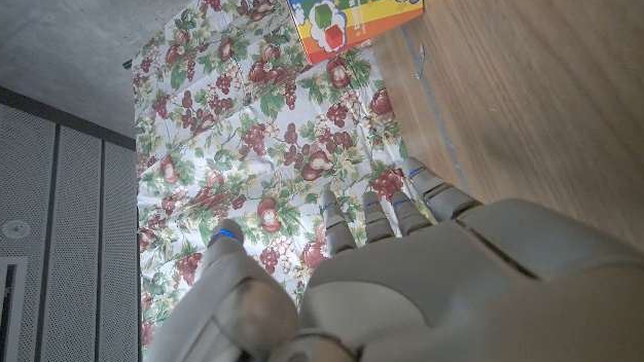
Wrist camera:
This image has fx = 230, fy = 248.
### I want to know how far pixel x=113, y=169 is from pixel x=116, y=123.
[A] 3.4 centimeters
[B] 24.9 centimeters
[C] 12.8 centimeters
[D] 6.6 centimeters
[B]

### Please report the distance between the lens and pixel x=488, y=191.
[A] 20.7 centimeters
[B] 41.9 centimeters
[A]

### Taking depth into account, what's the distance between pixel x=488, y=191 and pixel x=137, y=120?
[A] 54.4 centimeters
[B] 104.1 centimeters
[B]

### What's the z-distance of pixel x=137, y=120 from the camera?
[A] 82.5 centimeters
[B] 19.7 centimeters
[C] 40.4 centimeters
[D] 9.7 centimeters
[A]

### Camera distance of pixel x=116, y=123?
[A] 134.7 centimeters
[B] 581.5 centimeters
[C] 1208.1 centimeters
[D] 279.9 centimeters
[A]

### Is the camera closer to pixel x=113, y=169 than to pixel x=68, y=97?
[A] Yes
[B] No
[B]

